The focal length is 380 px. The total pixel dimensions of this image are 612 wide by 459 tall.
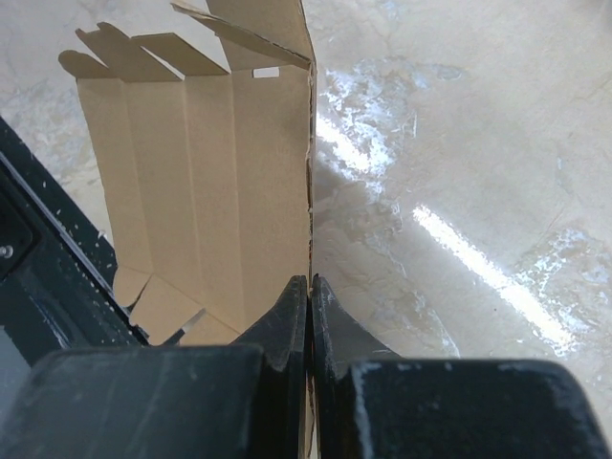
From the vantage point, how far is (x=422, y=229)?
308mm

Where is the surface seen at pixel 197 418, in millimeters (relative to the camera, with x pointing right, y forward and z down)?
(-9, 30, 15)

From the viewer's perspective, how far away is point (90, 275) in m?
0.38

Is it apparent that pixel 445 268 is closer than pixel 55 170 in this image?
Yes

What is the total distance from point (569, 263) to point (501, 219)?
0.06 m

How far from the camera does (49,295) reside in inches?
15.25

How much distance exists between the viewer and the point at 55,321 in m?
0.38

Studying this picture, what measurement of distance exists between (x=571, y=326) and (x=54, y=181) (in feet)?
1.67

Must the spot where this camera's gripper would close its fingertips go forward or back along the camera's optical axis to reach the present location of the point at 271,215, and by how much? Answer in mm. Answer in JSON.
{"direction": "forward", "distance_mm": 63}

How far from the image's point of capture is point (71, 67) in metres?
0.28

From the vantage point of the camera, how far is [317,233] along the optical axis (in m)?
0.33

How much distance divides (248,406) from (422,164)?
0.996ft

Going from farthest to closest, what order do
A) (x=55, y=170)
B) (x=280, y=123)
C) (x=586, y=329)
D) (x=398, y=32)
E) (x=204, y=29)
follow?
(x=55, y=170)
(x=204, y=29)
(x=398, y=32)
(x=586, y=329)
(x=280, y=123)

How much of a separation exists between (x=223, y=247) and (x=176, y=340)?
117 mm

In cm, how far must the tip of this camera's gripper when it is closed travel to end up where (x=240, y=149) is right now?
10.4

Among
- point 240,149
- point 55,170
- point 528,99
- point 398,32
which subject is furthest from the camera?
point 55,170

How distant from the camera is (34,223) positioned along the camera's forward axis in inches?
15.85

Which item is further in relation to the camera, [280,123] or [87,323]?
[87,323]

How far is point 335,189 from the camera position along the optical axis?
1.078 ft

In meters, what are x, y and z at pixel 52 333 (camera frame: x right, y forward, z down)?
(-0.268, 0.380, 0.100)

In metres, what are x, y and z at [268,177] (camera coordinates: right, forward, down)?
(-0.025, 0.205, -0.032)

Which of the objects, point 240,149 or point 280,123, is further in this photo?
point 240,149

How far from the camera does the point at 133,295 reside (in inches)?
13.41

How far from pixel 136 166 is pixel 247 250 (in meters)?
0.13

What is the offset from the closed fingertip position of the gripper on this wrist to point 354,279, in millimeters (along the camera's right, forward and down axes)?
(36, 169, 20)

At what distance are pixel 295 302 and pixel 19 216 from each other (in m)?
0.44

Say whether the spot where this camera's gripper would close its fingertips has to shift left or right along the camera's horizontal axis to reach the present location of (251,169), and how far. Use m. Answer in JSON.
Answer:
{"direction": "left", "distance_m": 0.034}
